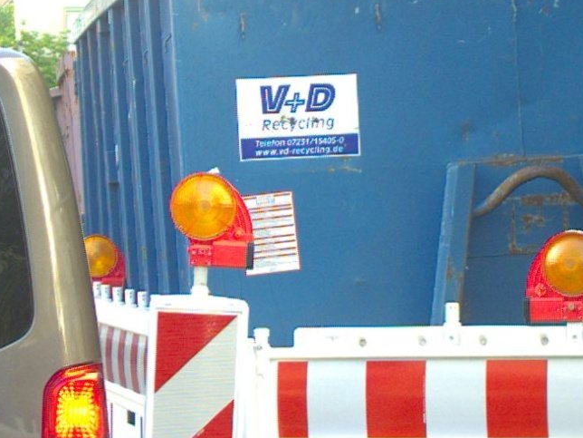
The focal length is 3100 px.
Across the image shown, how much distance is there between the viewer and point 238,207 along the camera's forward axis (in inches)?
443

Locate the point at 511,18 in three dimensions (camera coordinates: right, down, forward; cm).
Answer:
(80, -73, 1147)

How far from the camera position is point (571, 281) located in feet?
37.9

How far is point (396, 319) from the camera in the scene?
11034 mm

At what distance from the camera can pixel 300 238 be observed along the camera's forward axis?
11.4 meters

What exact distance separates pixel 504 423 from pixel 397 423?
351mm

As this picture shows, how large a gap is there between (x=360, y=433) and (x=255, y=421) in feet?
2.54

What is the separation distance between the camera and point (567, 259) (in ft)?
37.5

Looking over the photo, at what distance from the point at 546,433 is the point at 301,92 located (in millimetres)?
2023

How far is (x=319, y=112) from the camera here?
11383 millimetres

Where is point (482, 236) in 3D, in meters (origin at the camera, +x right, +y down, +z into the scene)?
(0.67, 0.06, 11.04)

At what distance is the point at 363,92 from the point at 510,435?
1.89m

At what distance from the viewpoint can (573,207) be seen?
1145 cm

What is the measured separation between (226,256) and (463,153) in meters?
0.95

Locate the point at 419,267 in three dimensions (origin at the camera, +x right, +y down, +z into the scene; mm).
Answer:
(465, 177, 11330)

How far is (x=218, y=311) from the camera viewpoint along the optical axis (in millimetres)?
11315

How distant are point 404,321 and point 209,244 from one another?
2.63 ft

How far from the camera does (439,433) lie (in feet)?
32.7
